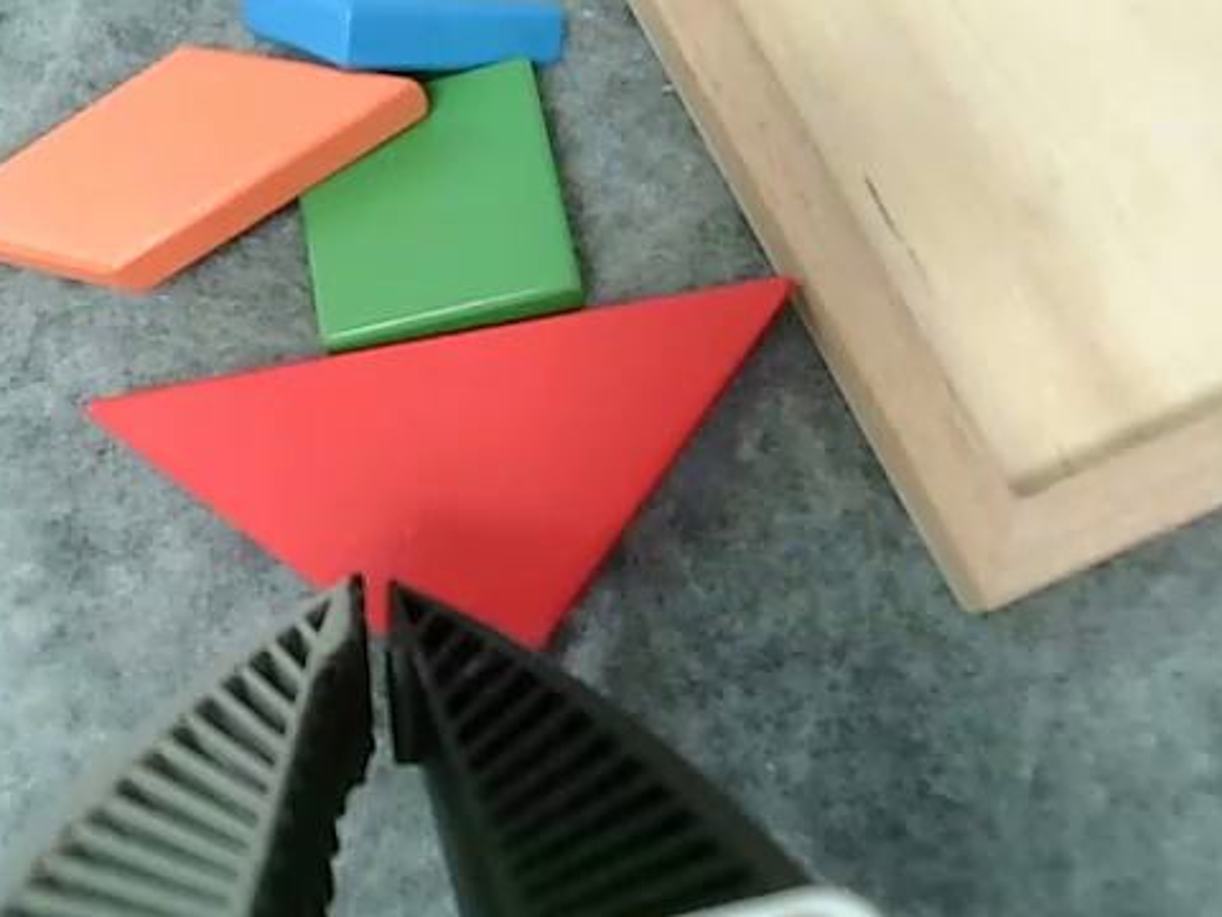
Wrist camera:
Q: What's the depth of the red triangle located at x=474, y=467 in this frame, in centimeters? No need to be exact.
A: Approximately 15 cm.
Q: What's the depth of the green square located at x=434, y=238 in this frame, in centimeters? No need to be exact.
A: Approximately 16 cm.
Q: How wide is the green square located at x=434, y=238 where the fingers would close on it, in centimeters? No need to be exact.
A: About 4 cm.
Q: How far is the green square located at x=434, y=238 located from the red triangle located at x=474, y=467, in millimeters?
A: Straight line: 34 mm.
